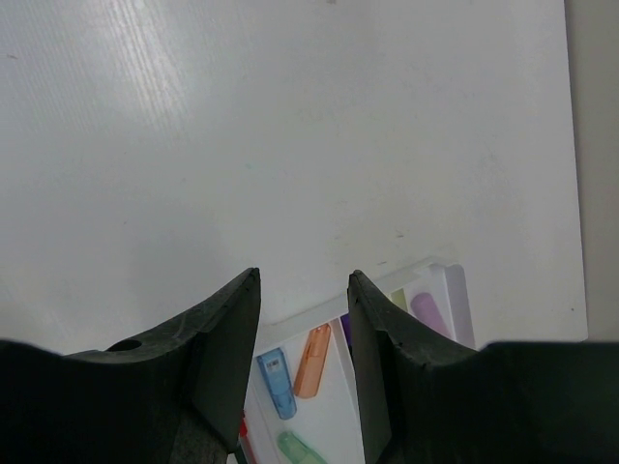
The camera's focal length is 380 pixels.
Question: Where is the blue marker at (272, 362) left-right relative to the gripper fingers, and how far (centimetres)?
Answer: Left 4.1 centimetres.

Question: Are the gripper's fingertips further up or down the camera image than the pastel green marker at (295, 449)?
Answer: Up.

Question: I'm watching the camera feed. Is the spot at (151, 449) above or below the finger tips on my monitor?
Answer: Below.

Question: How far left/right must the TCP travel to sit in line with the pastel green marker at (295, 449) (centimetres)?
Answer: Left 1.9 centimetres.

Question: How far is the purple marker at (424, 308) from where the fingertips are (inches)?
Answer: 13.8 inches.

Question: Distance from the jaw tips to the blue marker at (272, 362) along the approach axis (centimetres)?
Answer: 6.2 centimetres.

